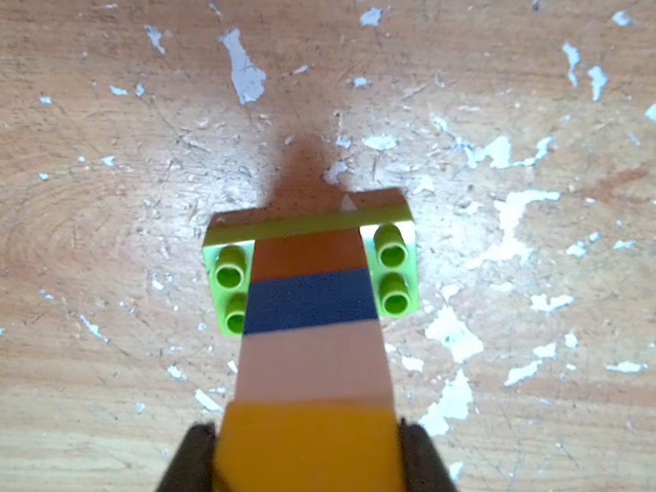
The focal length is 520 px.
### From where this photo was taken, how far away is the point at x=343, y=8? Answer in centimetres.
roughly 13.1 centimetres

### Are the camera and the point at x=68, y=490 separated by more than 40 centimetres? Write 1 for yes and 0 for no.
0

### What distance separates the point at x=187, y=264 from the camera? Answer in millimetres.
roughly 167 millimetres

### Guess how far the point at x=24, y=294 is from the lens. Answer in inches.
roughly 6.6 inches

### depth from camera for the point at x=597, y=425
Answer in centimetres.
roughly 21.4 centimetres

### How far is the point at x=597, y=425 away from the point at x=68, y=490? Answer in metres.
roughly 0.205 metres

